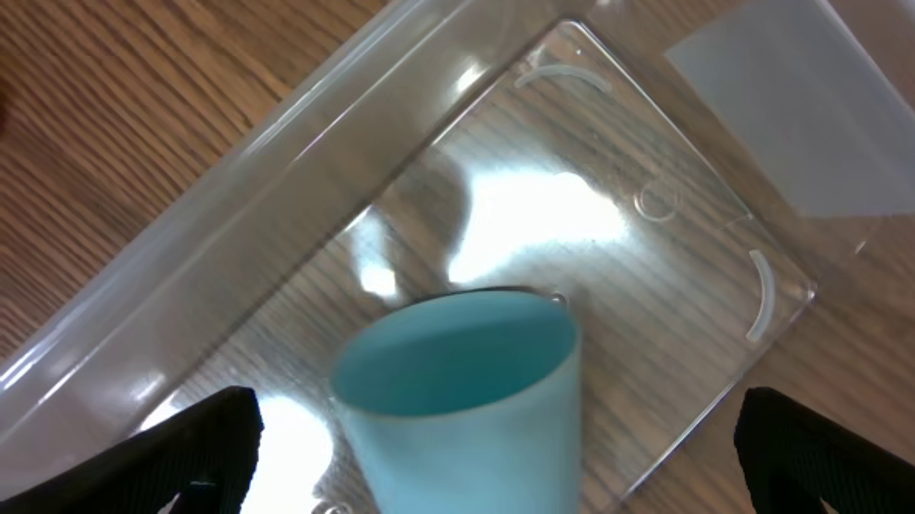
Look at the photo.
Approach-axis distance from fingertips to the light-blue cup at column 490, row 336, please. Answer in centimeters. The light-blue cup at column 490, row 336: 8.7 cm.
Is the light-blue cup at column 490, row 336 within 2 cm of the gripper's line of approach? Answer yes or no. No.
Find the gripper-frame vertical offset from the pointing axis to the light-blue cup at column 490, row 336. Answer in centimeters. The gripper should go 4.5 cm down.
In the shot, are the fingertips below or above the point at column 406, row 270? The fingertips appear below the point at column 406, row 270 in the shot.
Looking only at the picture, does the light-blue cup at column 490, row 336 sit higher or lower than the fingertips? The light-blue cup at column 490, row 336 is higher in the picture.
